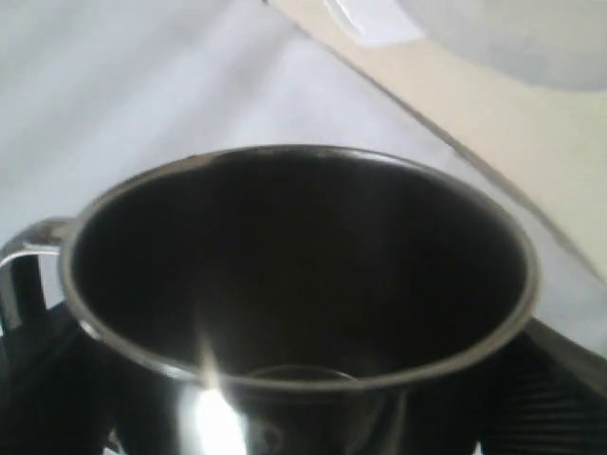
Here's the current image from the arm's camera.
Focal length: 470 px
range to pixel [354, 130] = 548 mm.
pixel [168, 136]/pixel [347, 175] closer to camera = Pixel [347, 175].
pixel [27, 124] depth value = 583 mm.
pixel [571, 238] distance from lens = 501 mm.
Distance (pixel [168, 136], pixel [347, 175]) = 478 mm.
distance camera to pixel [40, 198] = 558 mm.
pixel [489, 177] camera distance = 518 mm.
